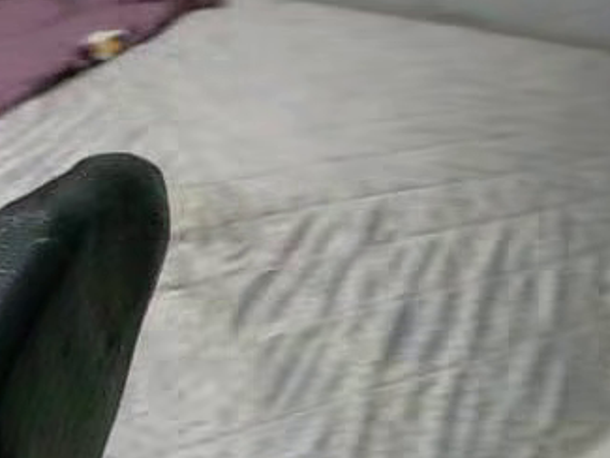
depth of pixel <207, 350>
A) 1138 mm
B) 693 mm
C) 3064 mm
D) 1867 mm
B
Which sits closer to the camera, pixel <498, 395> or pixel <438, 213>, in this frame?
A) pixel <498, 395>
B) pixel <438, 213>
A
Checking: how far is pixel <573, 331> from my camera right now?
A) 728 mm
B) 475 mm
A
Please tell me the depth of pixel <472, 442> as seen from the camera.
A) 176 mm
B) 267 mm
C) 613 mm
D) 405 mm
C
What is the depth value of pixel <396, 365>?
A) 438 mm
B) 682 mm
B
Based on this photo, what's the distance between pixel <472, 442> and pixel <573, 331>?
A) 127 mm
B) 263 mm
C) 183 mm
C
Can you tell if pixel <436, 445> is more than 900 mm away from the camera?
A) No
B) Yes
A
